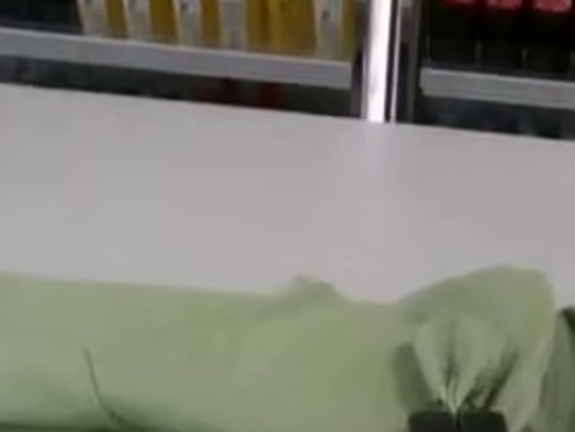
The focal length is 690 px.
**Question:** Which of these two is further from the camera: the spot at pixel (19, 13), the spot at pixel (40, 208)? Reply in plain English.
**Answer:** The spot at pixel (19, 13) is the more distant one.

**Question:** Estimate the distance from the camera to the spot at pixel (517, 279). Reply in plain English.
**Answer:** About 297 mm.

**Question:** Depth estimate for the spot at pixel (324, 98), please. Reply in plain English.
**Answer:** Estimated at 1322 mm.

